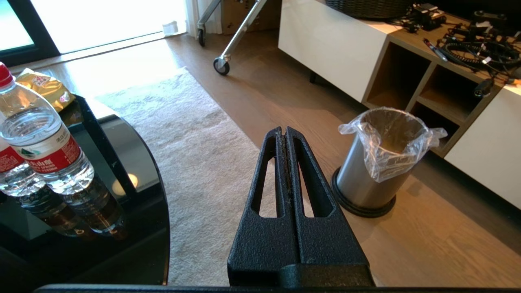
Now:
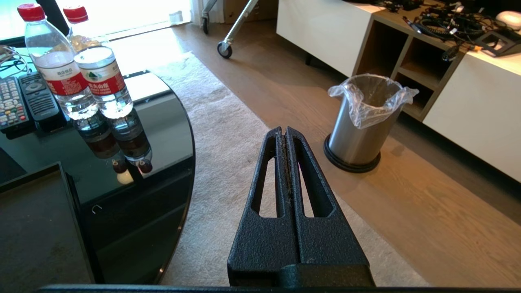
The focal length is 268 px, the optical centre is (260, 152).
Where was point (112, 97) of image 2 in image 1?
[59, 173]
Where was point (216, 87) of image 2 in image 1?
[211, 110]
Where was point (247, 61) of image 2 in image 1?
[246, 79]
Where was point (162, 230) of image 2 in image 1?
out of view
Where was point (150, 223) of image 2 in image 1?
out of view
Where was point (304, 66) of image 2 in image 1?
[308, 84]
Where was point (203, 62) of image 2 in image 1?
[198, 79]
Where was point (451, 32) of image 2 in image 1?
[483, 62]
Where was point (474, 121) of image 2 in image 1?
[509, 164]
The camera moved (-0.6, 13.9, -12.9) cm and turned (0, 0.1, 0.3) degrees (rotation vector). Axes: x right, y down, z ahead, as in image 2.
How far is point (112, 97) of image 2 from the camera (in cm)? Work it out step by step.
In image 1: (59, 173)
Lens distortion: small
Corrected for the turn = (59, 173) rotated by (0, -0.1, -0.3) degrees = (58, 174)
Disparity in y = 174 - 97 = 77 px
Pixels from centre = 174 - 152 = 22 px
Depth = (focal length * move down - pixels from centre * move ahead) / disparity = (268 * 13.9 - 22 * (-12.9)) / 77 = (3725.2 - (-283.8)) / 77 = 4009 / 77 = 52.1 cm
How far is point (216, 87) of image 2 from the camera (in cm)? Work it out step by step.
In image 1: (211, 110)
Lens distortion: small
Corrected for the turn = (211, 110) rotated by (0, -0.1, -0.3) degrees = (210, 110)
Disparity in y = 110 - 87 = 23 px
Pixels from centre = 110 - 152 = -42 px
Depth = (focal length * move down - pixels from centre * move ahead) / disparity = (268 * 13.9 - (-42) * (-12.9)) / 23 = (3725.2 - 541.8) / 23 = 3183.4 / 23 = 138.4 cm
